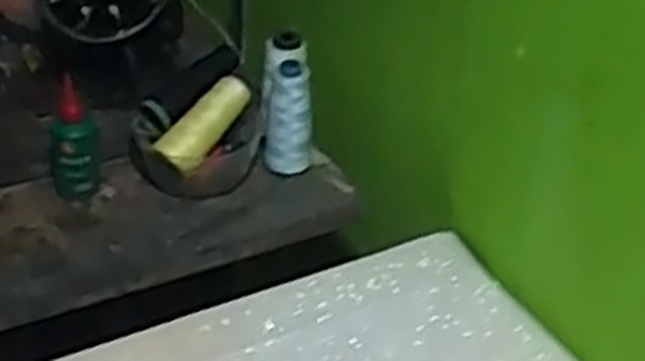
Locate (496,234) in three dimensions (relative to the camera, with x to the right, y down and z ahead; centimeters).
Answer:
(14.9, 4.7, 89.1)

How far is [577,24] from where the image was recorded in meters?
0.75

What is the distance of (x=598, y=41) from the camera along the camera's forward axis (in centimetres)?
73.6

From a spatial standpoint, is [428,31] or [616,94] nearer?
[616,94]

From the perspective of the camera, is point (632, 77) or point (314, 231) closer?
point (632, 77)

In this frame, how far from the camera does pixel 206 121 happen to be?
0.97m

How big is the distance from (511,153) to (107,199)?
0.39m

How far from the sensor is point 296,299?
33.61 inches

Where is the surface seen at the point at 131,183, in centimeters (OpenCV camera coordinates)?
(-18.6, 0.3, 100.6)

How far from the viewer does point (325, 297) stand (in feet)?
2.82

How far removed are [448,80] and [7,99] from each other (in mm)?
456

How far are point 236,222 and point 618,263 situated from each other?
13.40 inches

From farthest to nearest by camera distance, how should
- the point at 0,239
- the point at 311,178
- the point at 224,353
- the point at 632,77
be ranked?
the point at 311,178, the point at 0,239, the point at 224,353, the point at 632,77

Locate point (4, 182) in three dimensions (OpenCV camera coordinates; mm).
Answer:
(-302, 2, 977)

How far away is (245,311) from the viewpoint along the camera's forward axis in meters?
0.84

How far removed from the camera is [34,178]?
97.8 centimetres

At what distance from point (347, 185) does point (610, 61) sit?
1.073 feet

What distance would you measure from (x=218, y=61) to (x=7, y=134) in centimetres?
21.9

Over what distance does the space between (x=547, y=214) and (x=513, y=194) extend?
0.125 feet

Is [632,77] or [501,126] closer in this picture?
[632,77]

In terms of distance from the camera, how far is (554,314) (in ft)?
2.78

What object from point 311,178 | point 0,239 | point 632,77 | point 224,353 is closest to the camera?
point 632,77

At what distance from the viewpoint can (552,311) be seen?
0.85m
